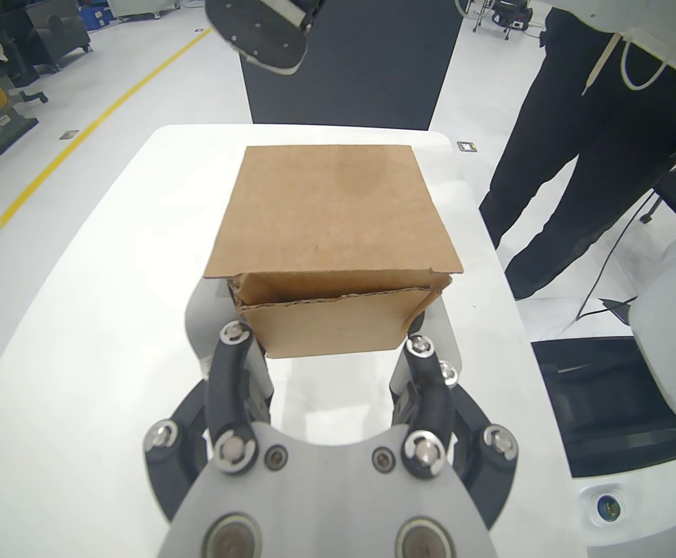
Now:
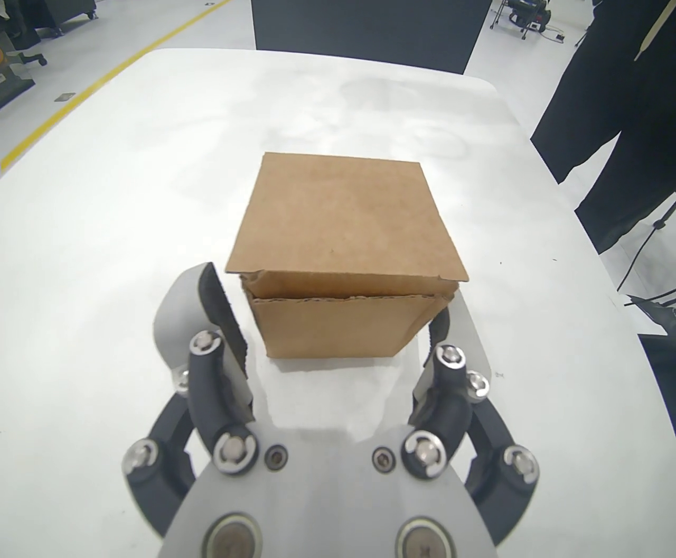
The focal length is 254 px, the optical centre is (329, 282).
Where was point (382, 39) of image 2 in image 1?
[361, 78]
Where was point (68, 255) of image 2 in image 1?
[130, 327]
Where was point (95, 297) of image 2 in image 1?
[155, 358]
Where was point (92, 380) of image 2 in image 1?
[162, 415]
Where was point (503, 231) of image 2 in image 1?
hidden
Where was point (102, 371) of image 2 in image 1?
[168, 409]
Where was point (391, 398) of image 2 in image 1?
[351, 416]
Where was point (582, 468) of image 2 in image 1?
hidden
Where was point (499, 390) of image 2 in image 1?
hidden
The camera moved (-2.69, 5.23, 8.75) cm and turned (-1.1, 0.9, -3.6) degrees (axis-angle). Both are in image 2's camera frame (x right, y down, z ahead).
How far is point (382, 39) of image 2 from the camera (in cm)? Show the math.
In image 1: (361, 78)
Lens distortion: too large to triangulate
Depth ≈ 78.1 cm
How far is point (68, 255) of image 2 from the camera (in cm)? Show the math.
In image 1: (130, 327)
Lens distortion: too large to triangulate
Depth ≈ 18.4 cm
